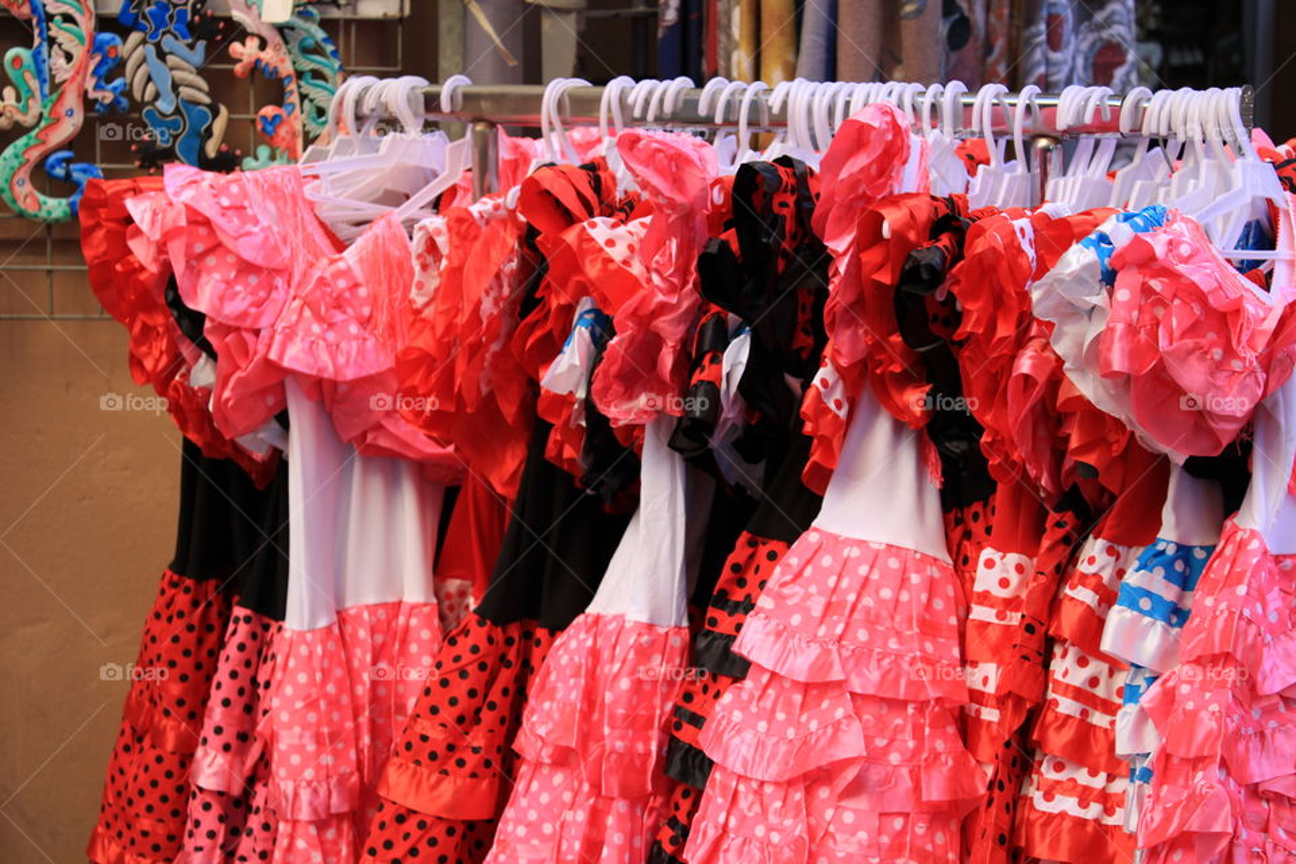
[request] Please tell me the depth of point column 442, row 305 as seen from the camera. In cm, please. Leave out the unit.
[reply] 238
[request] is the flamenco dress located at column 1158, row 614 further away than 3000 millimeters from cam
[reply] nope
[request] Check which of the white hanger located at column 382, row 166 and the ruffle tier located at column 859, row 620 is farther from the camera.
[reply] white hanger
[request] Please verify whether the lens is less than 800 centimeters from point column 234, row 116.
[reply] yep
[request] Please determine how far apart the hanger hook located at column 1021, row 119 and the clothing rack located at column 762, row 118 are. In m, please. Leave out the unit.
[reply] 0.28
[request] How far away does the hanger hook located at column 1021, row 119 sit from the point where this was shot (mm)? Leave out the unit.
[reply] 2283
